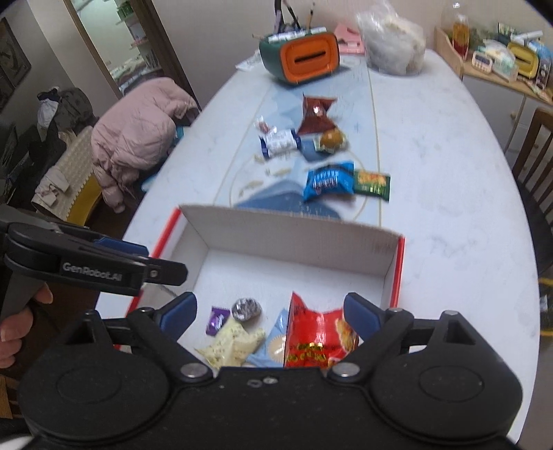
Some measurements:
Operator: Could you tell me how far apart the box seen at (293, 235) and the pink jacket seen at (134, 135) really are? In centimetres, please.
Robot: roughly 95.8 cm
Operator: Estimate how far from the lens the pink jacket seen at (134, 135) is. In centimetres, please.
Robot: I'd say 91.7 cm.
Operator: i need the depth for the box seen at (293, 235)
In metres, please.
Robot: Maybe 0.306 m.
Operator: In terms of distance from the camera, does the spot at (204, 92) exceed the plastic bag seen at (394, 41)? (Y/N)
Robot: Y
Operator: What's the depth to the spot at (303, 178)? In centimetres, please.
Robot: The camera is 44.9 cm from the spot at (303, 178).
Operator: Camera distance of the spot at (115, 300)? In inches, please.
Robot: The depth is 15.8 in.
